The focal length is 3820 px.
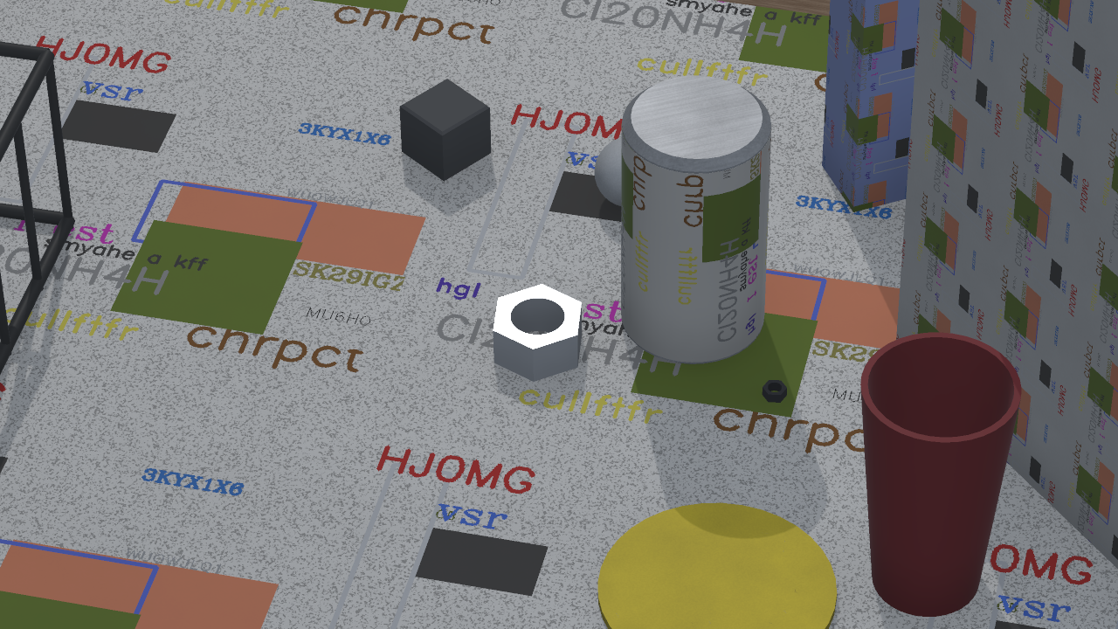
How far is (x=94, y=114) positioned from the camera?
6.173ft

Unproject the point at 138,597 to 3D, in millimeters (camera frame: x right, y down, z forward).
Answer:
(-180, 122, 1639)

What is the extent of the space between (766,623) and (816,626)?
0.021 meters

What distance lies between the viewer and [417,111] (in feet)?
6.012

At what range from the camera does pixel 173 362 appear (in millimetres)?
1748

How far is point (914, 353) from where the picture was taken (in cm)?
159.3

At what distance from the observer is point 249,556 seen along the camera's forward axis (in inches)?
65.21

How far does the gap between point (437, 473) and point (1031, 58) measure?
33.4 cm

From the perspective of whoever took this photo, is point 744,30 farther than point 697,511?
Yes

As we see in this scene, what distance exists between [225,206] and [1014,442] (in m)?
0.404

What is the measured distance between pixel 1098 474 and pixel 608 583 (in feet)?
0.703

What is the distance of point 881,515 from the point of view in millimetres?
1595

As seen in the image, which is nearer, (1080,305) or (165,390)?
(1080,305)

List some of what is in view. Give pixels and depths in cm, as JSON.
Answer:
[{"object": "nut", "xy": [776, 387], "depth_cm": 172.9}, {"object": "block", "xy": [445, 129], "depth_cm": 182.2}]

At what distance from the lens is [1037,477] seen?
5.499 ft

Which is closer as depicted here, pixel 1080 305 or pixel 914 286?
pixel 1080 305

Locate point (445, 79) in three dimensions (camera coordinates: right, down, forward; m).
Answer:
(-0.055, -0.114, 1.851)

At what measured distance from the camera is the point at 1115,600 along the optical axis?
5.357ft
